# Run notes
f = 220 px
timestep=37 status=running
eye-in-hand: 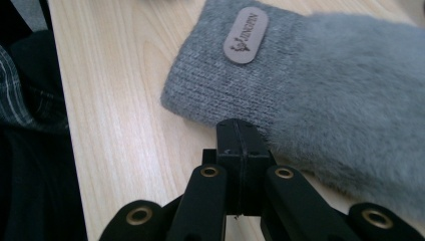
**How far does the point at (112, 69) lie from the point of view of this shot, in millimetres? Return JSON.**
{"estimate_mm": 159}

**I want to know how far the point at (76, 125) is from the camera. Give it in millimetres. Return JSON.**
{"estimate_mm": 147}

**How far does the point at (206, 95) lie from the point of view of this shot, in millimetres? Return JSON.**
{"estimate_mm": 121}

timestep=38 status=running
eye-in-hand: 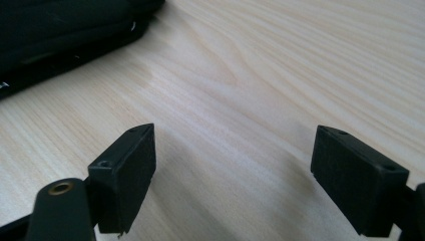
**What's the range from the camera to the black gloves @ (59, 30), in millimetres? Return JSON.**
{"estimate_mm": 125}

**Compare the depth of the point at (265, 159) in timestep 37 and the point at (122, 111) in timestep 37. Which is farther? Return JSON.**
{"estimate": "point at (122, 111) in timestep 37"}

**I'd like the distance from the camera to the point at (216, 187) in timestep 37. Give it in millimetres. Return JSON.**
{"estimate_mm": 65}

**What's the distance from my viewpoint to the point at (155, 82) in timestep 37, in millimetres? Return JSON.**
{"estimate_mm": 150}

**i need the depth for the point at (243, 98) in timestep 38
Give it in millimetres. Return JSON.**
{"estimate_mm": 129}

